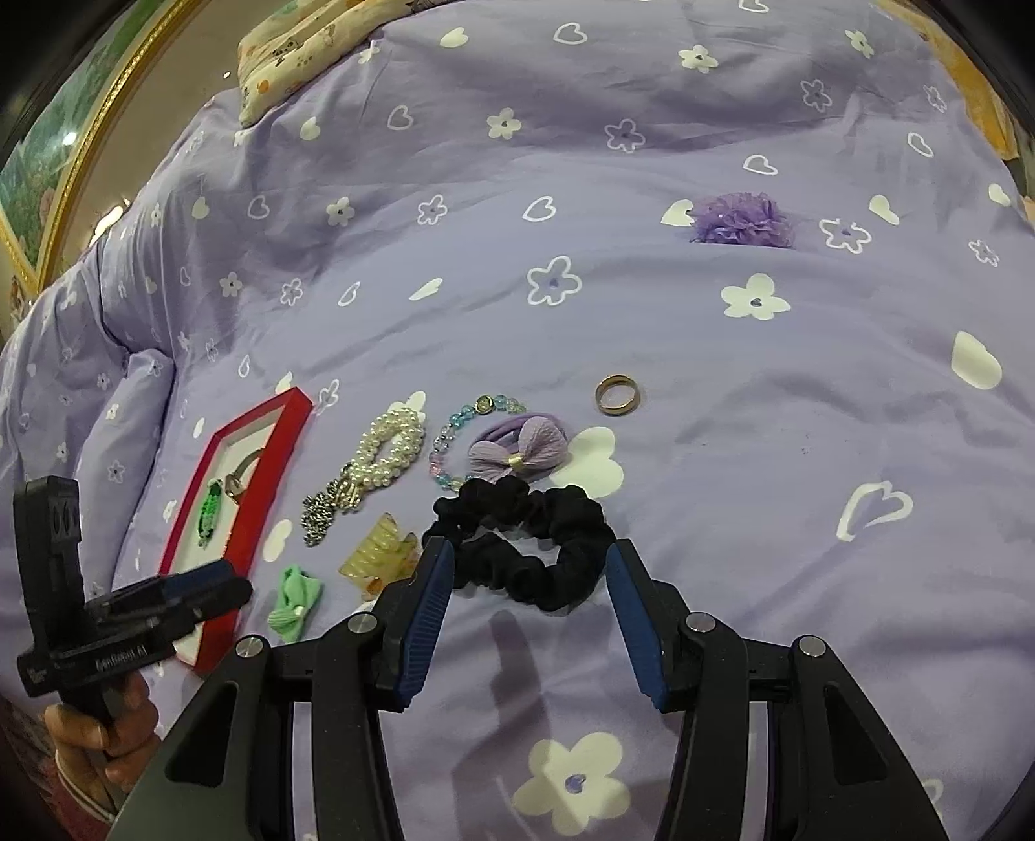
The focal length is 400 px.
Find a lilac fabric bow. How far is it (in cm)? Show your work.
Location: (541, 439)
Opposite edges: (470, 474), (562, 433)
Size in the image = √((562 - 470)² + (474 - 433)²) = 101 px
Physical size ≈ 5.1 cm
Distance = focal length · physical size / size in the image = 400 · 5.1 / 101 = 20.2 cm
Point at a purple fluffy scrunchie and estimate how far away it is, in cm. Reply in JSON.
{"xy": [738, 217], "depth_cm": 21.5}
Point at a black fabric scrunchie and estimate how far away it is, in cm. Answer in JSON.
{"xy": [562, 515], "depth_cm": 16.0}
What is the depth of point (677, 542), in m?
0.149
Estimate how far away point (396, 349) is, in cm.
33.1
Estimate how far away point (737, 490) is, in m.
0.150
